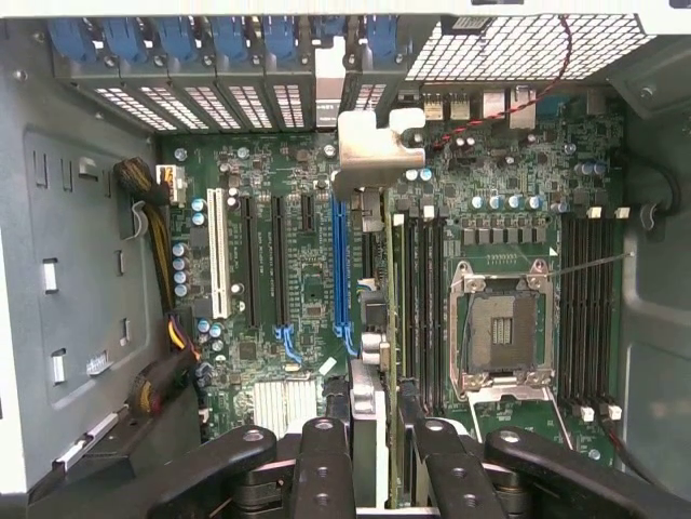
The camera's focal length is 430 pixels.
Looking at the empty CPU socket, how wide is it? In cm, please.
My estimate is 4.8 centimetres.
